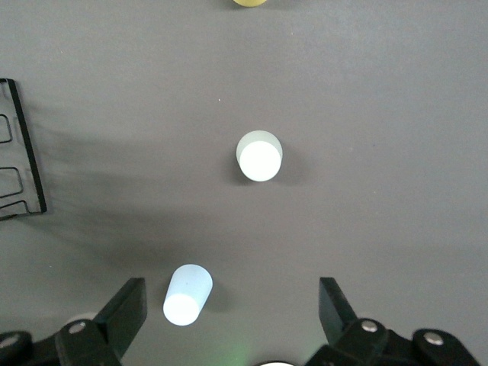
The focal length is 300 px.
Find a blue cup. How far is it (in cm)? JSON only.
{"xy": [187, 294], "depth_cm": 46.2}
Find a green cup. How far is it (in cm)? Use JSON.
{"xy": [259, 155], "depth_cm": 40.4}
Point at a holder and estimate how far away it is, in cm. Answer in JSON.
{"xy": [21, 152], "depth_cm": 49.6}
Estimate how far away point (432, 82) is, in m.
0.457
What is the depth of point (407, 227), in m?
0.513
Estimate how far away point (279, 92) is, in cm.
46.5
